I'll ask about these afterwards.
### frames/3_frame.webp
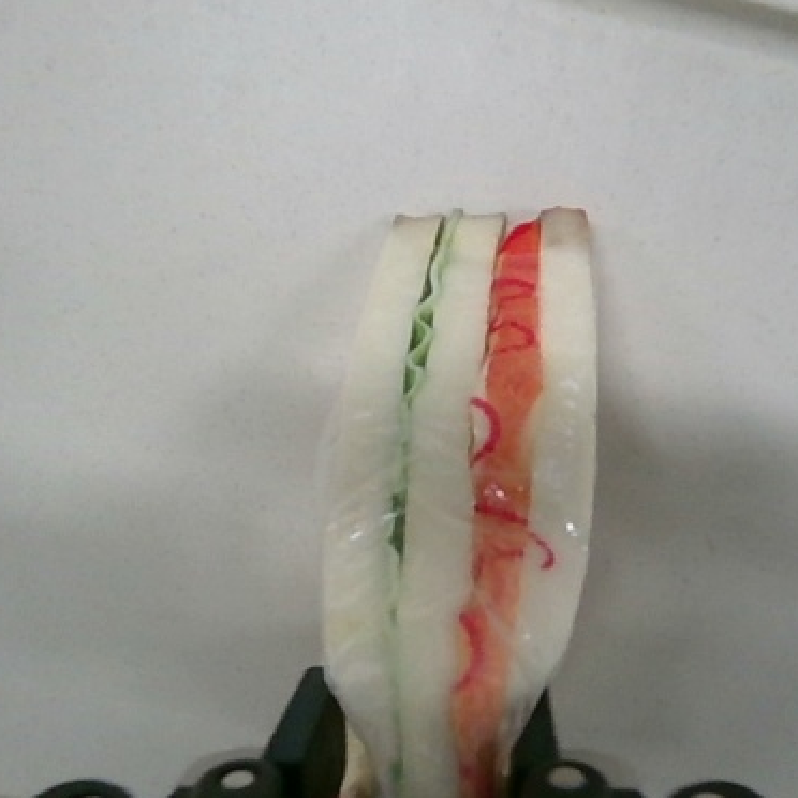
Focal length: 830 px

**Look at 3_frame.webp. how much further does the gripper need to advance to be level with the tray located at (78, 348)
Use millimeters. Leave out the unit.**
59

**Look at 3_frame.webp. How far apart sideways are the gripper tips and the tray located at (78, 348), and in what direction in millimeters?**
92 left

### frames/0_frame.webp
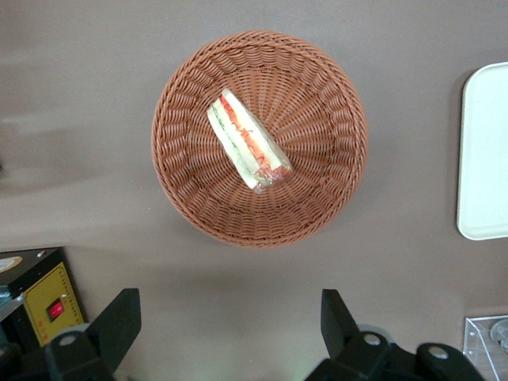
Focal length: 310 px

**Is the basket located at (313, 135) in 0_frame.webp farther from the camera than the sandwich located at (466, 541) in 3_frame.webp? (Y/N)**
Y

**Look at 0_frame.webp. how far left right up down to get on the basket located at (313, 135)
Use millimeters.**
97 right / 90 up

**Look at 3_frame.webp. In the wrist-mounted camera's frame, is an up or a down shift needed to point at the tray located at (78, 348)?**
up

